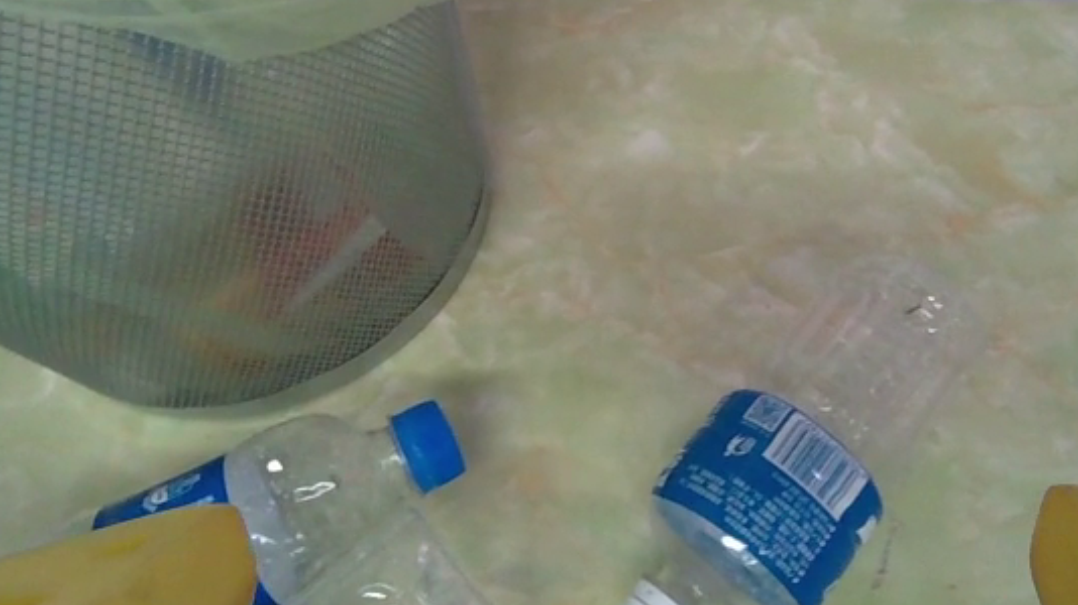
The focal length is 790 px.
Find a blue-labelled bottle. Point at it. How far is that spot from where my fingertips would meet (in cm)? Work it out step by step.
Where the fingertips would meet: at (640, 536), depth: about 9.3 cm
Blue-labelled bottle: at (770, 501), depth: about 23.1 cm
Forward = object depth - fingertip depth = 23.1 - 9.3 = 13.8 cm
Right of the fingertips: about 4.1 cm
Down from the fingertips: about 4.4 cm
Distance = sqrt(forward^2 + right^2 + down^2) = sqrt(13.8^2 + 4.1^2 + 4.4^2) = 15.1 cm
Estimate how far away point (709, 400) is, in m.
0.316
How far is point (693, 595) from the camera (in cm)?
23.7
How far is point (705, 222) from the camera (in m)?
0.362
